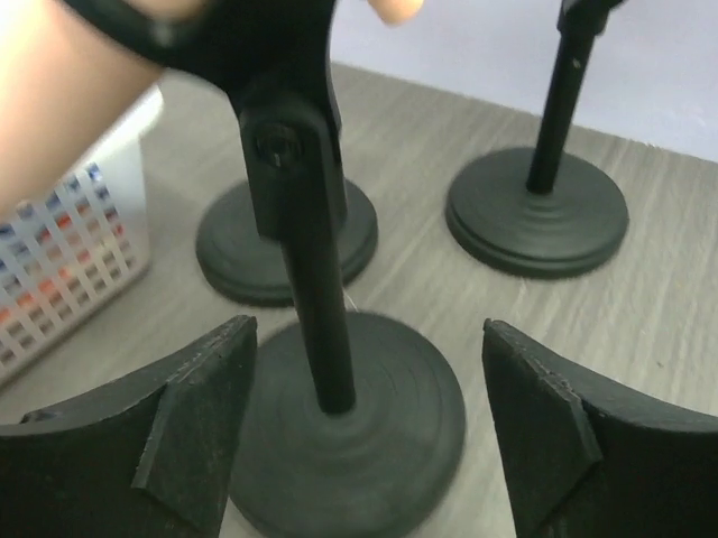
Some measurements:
Relative to my fingertips, how far to the side is the black clip stand seen at (536,210)? A rough figure will do.
10 centimeters to the right

The black round-based stand seen at (239,258) within 6.4 centimeters of the fingers' ends?
No

How far is the black clip stand seen at (536,210) from me, looking through this camera? A rough figure will do.
28 centimeters

